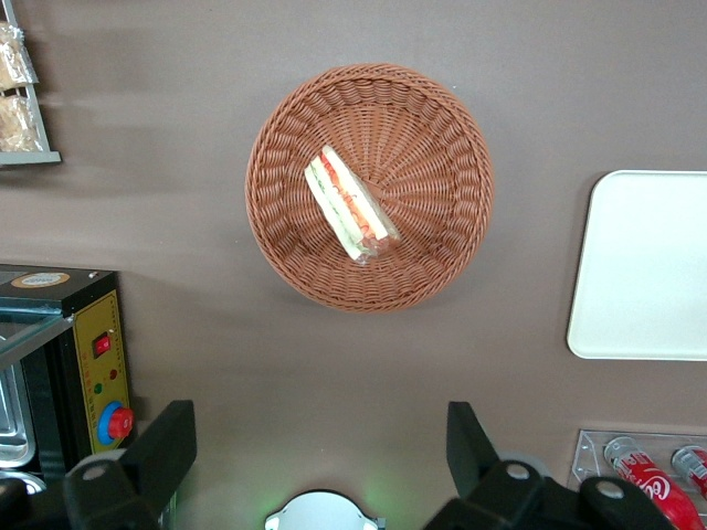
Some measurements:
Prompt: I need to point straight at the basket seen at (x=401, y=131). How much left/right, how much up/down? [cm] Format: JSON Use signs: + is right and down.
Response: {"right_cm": 6.9, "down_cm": -15.9}

